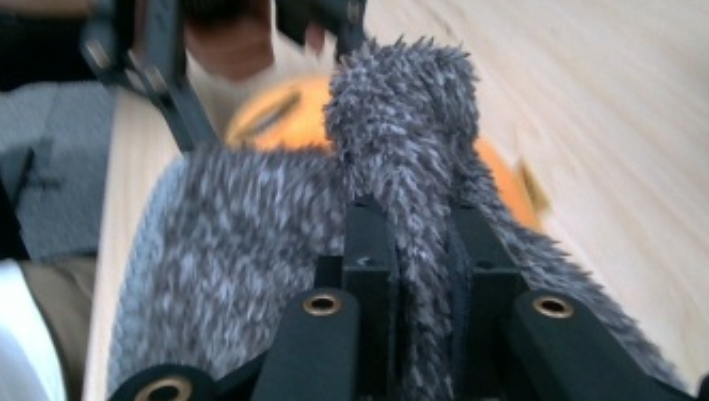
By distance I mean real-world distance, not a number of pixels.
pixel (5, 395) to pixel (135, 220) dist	0.11 meters
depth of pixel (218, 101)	0.32 meters
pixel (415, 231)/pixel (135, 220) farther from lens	Pixel (135, 220)
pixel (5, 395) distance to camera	0.25 meters
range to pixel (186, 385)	0.06 meters
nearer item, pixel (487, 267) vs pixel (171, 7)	Pixel (487, 267)
